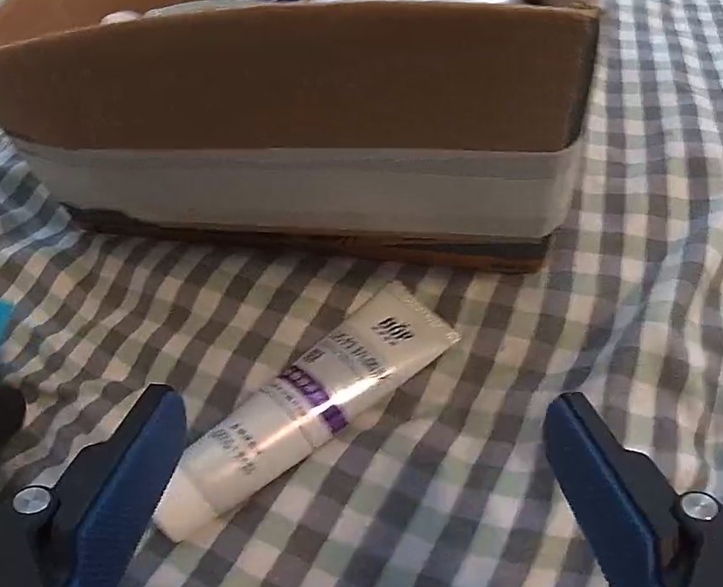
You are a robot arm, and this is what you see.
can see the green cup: No
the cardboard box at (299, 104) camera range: 13.2 cm
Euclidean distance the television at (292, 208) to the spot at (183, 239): No television in view
